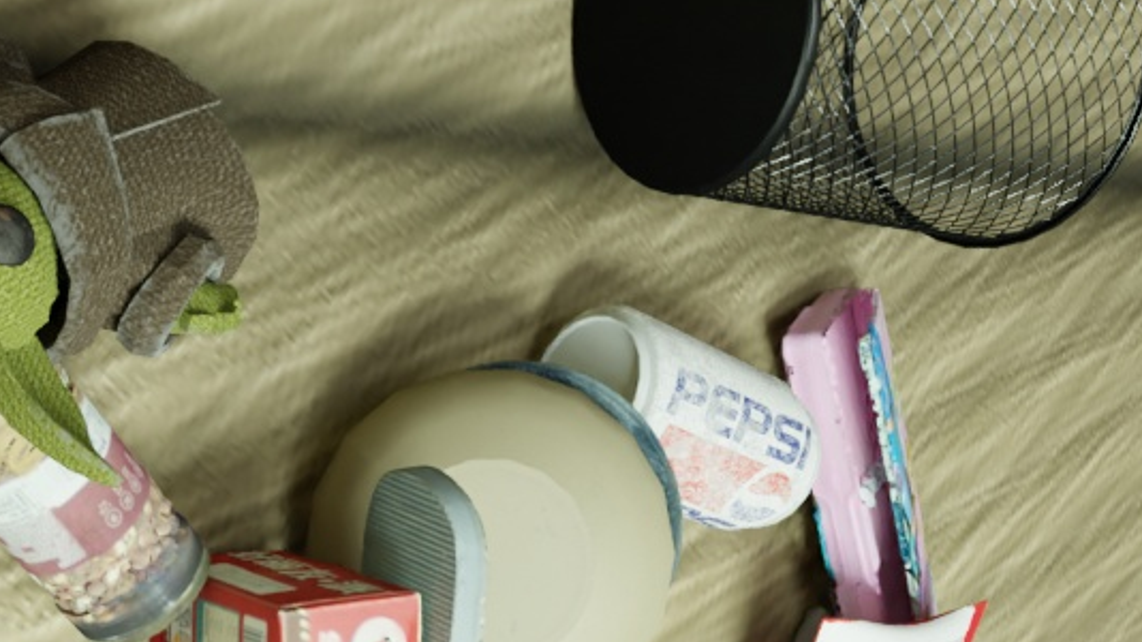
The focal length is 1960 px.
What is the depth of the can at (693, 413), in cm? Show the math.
Edges: (605, 309), (793, 513)
Real size ≈ 12.8 cm
Apparent size = √((793 - 605)² + (513 - 309)²) = 277 px
Depth = focal length · real size / apparent size = 1960 · 12.8 / 277 = 90.6 cm
